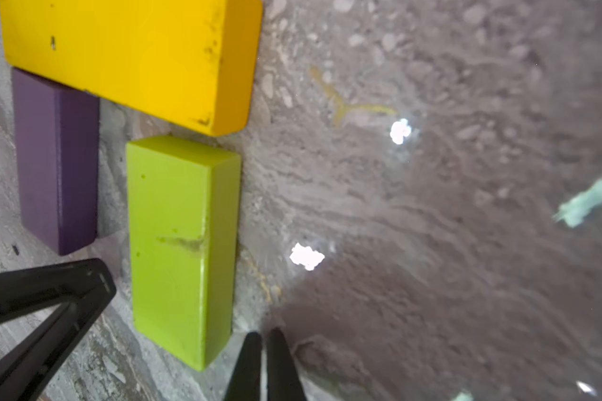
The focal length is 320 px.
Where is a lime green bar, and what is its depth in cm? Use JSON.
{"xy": [182, 175], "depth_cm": 8.0}
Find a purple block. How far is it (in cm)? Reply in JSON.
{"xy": [56, 113], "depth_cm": 10.2}
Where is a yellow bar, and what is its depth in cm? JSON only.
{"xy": [148, 42], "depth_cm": 7.6}
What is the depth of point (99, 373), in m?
0.159
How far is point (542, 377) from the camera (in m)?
0.064
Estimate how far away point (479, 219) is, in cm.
6.4
